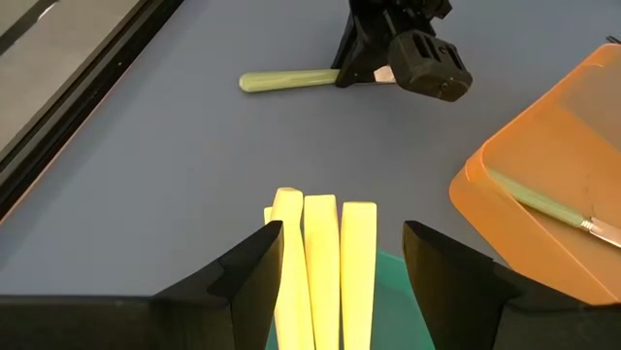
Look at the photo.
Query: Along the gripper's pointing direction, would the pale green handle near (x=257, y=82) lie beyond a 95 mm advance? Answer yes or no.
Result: yes
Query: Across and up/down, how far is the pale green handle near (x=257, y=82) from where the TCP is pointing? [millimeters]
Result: left 62, up 40
